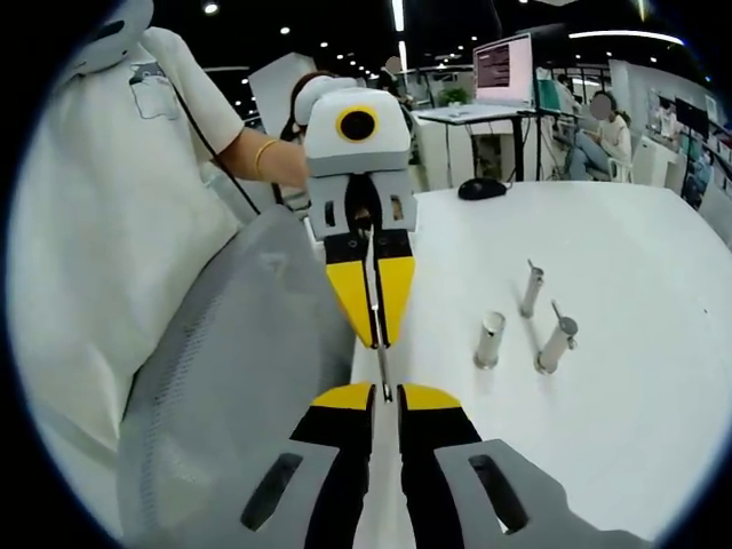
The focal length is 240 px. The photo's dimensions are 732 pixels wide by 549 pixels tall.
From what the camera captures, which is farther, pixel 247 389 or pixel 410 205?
pixel 247 389

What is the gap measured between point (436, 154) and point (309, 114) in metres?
2.02

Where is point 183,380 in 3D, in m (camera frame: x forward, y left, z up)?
(0.144, 0.168, -0.089)

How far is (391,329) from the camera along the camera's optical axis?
0.394 feet

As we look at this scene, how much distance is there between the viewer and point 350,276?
0.13m

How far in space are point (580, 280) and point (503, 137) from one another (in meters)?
2.26

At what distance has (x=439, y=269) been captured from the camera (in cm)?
32.9

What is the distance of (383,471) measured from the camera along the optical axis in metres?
0.16

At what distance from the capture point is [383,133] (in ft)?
0.47

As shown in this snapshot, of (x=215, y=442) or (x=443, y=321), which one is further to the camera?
(x=443, y=321)

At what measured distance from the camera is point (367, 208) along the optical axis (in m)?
0.20

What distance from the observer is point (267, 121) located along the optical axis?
9.801 ft

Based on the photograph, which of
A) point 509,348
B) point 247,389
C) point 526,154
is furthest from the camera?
point 526,154

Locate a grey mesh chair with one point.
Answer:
(229, 379)

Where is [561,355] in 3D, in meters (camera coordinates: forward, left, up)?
(0.161, -0.162, -0.068)

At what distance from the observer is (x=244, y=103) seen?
3.10 metres

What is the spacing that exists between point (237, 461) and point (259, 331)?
0.14 meters

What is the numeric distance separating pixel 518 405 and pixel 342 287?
187mm
